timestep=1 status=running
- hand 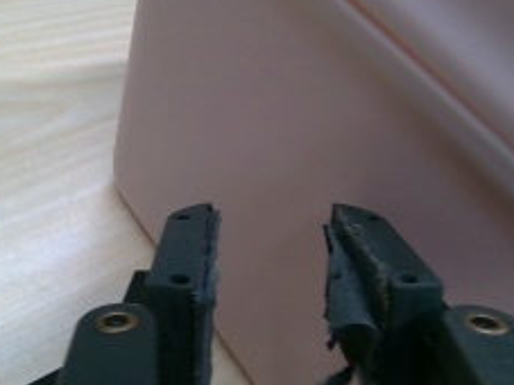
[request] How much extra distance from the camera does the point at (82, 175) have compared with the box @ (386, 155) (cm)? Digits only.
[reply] 11.5
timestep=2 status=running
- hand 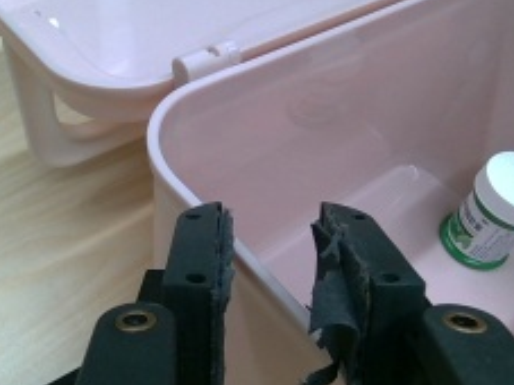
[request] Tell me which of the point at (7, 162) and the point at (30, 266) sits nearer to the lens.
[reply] point at (30, 266)
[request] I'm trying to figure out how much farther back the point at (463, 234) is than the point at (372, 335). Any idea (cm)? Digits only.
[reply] 19.4
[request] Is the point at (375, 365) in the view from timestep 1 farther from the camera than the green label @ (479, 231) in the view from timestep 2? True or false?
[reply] false
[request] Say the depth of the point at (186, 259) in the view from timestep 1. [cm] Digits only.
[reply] 8.2
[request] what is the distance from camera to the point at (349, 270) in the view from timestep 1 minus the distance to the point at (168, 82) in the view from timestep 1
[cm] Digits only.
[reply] -5.7
